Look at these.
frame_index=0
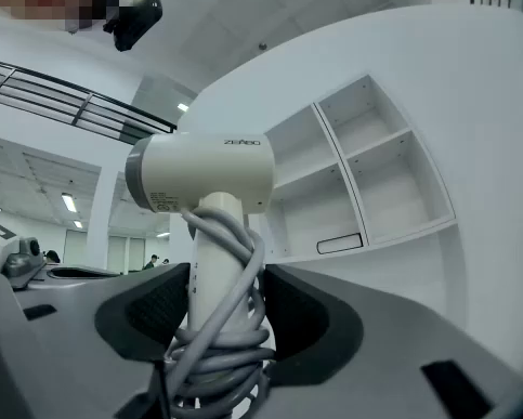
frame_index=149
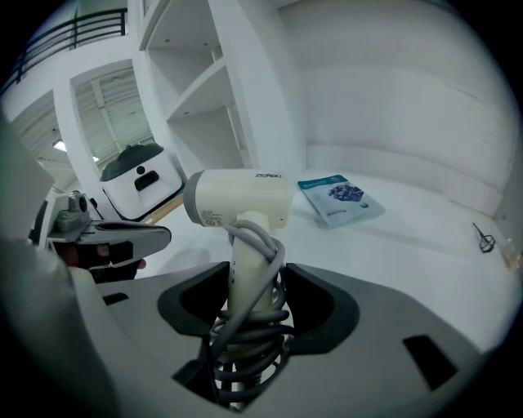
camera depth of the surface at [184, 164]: 0.32 m
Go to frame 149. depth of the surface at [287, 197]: 0.11 m
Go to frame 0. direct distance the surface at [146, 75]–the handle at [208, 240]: 4.13 m
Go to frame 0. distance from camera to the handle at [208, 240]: 0.09 m
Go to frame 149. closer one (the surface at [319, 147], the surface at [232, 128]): the surface at [319, 147]
